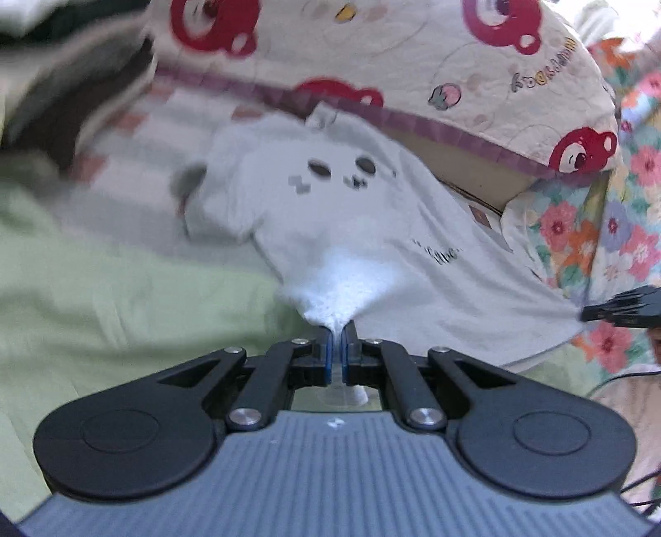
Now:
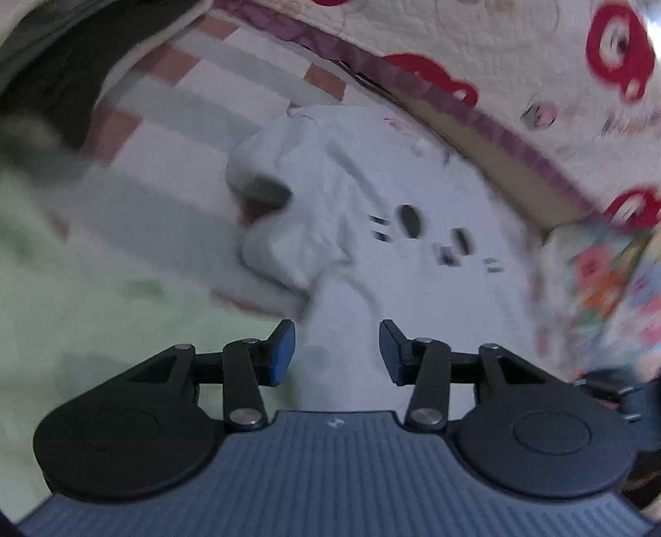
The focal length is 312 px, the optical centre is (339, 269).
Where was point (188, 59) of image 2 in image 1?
[140, 116]
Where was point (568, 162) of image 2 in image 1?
[491, 127]
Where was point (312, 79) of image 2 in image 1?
[238, 115]
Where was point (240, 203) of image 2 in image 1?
[180, 199]
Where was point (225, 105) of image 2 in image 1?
[169, 143]
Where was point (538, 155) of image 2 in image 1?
[458, 132]
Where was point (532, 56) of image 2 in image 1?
[418, 45]
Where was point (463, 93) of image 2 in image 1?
[369, 98]
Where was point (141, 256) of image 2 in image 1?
[108, 236]
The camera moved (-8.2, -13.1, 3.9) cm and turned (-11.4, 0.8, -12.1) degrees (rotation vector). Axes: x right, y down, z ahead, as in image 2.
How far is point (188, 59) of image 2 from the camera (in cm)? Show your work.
Match in image 1: (140, 116)
Lens distortion: too large to triangulate
Depth by eye ≈ 29.8 cm
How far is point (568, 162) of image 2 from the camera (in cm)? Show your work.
Match in image 1: (491, 127)
Lens distortion: too large to triangulate
Depth by eye ≈ 50.0 cm
